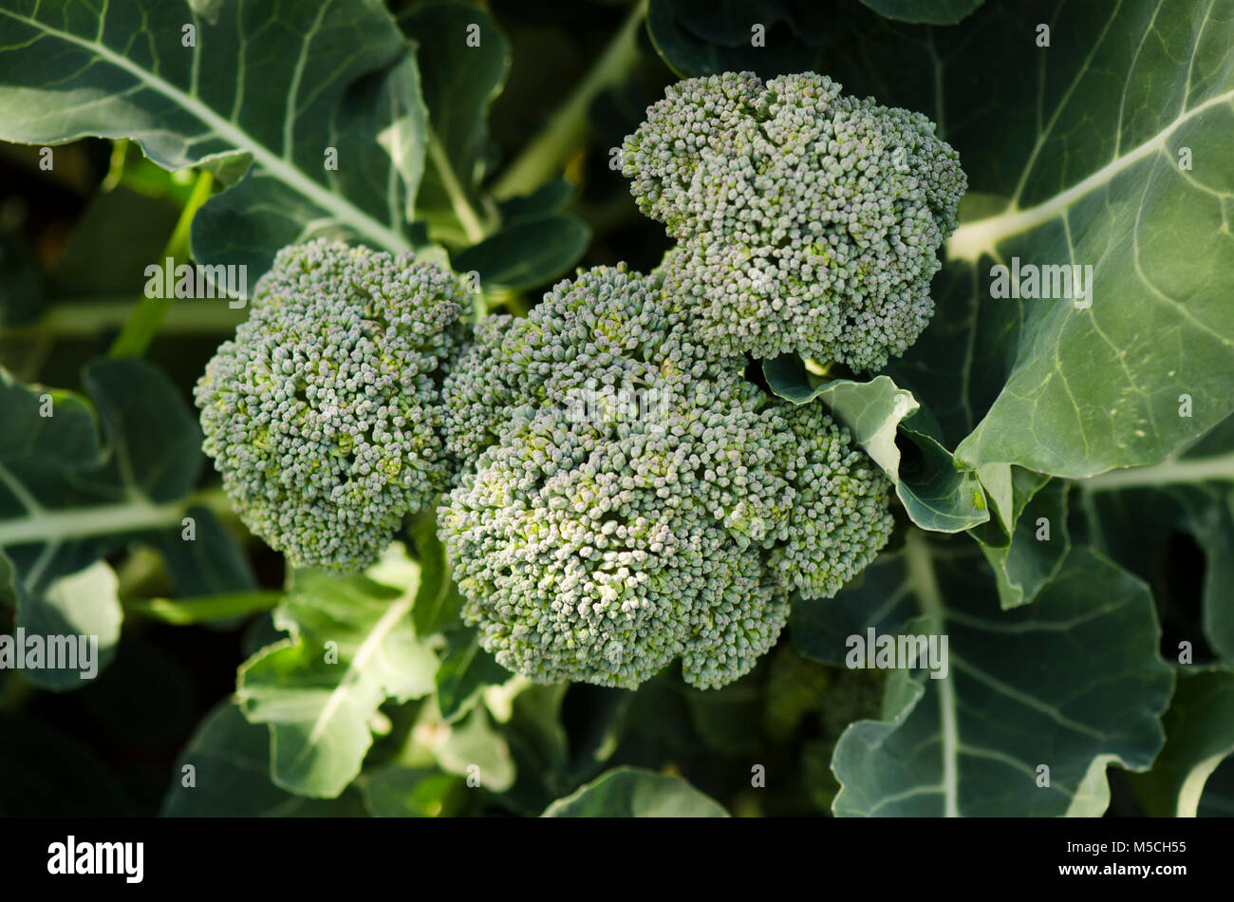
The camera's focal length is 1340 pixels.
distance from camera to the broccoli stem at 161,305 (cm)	40.3
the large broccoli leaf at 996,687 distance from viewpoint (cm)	34.5
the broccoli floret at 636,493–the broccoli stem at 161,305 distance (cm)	19.1
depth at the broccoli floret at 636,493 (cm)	28.5
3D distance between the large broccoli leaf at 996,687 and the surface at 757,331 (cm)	12.4
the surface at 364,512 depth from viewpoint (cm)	30.4
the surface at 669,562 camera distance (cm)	28.8
